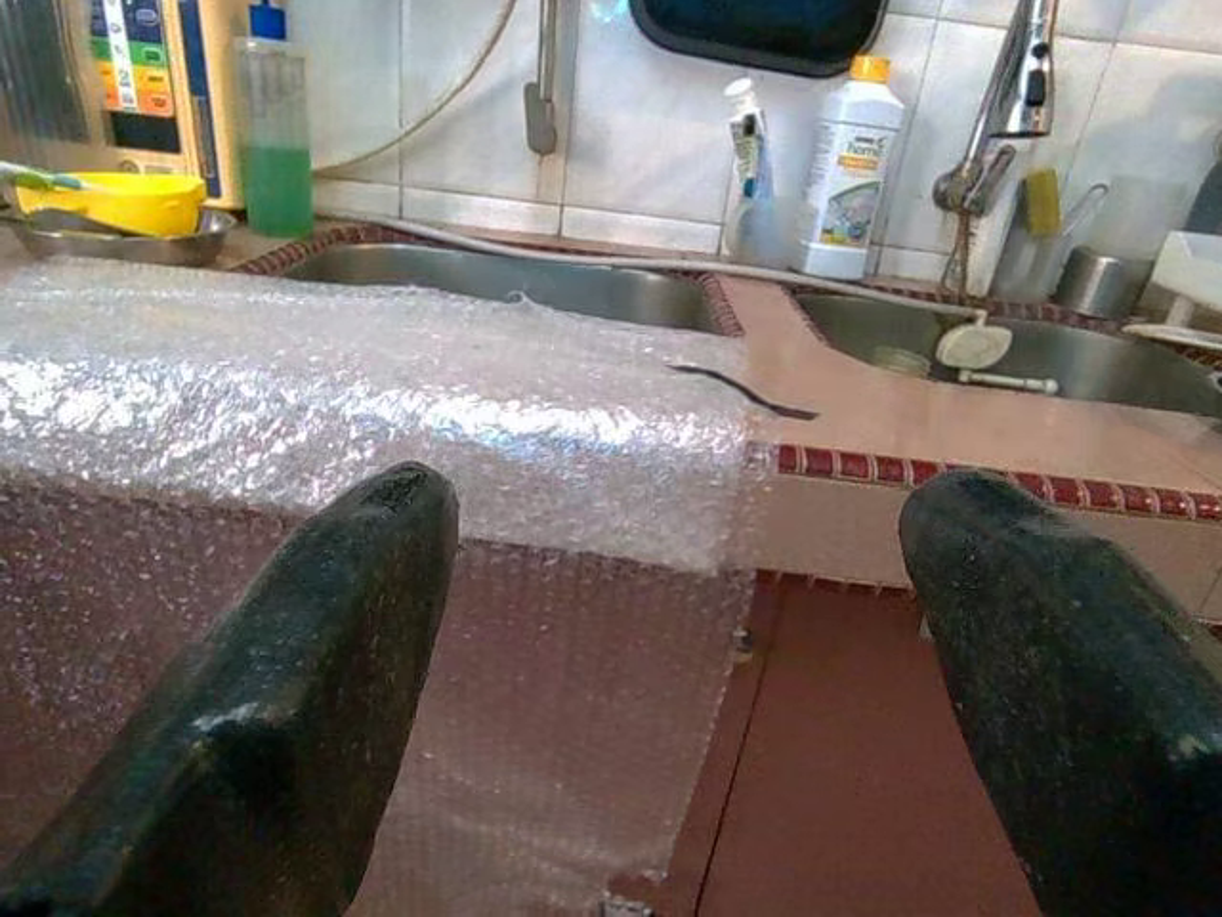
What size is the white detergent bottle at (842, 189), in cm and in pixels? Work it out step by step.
Physical span ≈ 22.7 cm
Edges: (821, 274), (876, 58)
Span in pixels = √((876 − 821)² + (274 − 58)²) = 223 px
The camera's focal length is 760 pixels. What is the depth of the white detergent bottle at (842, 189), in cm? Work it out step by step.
Distance from the camera = focal length × physical span / span in pixels = 760 × 22.7 / 223 = 77.4 cm
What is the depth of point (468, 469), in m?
0.398
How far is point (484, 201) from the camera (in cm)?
92.0
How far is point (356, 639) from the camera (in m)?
0.066
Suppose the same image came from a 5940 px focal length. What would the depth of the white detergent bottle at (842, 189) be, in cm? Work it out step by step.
Distance from the camera = focal length × physical span / span in pixels = 5940 × 22.7 / 223 = 604.7 cm
